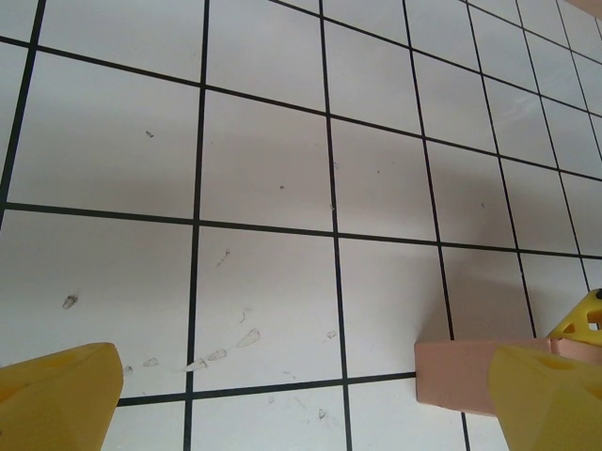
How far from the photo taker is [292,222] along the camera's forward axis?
0.852 ft

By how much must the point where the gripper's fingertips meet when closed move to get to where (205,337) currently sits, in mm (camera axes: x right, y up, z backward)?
(-56, -30, -121)

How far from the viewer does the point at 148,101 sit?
240 millimetres

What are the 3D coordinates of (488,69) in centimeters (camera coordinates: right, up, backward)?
(21.4, 17.8, -41.6)

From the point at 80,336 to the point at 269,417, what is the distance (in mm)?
114

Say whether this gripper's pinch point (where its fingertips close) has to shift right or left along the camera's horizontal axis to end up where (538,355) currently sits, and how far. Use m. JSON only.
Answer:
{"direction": "right", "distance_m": 0.054}

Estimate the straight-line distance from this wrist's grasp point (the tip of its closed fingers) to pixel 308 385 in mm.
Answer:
153

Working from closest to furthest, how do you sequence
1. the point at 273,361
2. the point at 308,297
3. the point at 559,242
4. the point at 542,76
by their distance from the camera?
the point at 273,361 < the point at 308,297 < the point at 559,242 < the point at 542,76

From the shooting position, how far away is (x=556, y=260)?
37.4 centimetres

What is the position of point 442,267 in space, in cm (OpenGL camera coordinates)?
(11.8, -3.3, -30.7)

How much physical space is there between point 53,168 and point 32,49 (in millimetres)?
77

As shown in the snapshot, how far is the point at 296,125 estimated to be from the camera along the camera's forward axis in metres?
0.284

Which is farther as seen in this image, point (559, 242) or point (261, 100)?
point (559, 242)

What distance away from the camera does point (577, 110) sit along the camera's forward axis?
47.8 cm

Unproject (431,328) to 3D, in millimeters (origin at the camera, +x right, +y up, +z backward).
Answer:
(101, -78, -285)

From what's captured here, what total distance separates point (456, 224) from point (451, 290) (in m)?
0.061

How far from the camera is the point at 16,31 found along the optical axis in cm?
21.8

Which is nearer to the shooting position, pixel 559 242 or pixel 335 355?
pixel 335 355

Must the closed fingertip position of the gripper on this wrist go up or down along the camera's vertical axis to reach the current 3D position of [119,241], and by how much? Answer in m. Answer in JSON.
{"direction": "up", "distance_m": 0.026}

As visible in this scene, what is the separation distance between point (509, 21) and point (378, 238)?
0.384 m

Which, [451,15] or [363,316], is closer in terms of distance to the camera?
[363,316]

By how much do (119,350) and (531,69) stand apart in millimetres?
535

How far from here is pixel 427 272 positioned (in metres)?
0.298

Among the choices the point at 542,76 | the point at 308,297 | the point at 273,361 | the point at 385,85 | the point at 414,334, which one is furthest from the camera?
the point at 542,76

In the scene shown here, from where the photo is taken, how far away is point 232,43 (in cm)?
28.0

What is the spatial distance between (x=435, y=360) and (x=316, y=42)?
26.9 centimetres

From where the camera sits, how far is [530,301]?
0.340 m
